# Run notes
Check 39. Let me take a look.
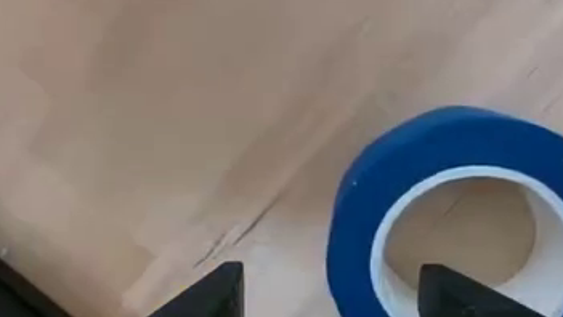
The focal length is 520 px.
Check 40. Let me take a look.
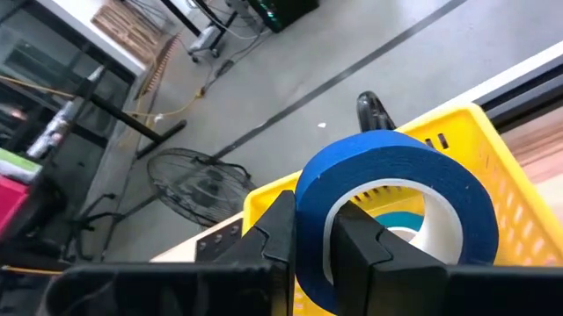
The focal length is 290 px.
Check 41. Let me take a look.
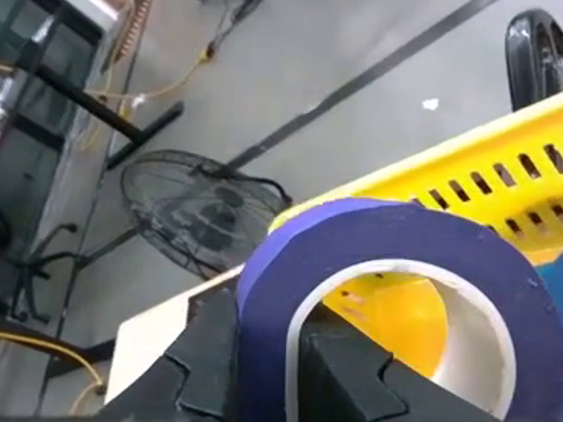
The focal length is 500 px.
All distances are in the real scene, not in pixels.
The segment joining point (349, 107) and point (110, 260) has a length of 1457 millimeters.
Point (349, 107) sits 1763 millimeters from the camera.
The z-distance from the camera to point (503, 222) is 174 millimeters.
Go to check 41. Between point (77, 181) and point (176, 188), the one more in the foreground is point (176, 188).
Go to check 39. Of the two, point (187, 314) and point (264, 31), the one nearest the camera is point (187, 314).
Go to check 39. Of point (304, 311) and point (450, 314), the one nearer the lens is point (450, 314).
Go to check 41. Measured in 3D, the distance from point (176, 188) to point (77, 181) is 2442 millimeters.
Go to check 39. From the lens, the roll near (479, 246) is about 135 millimeters away.
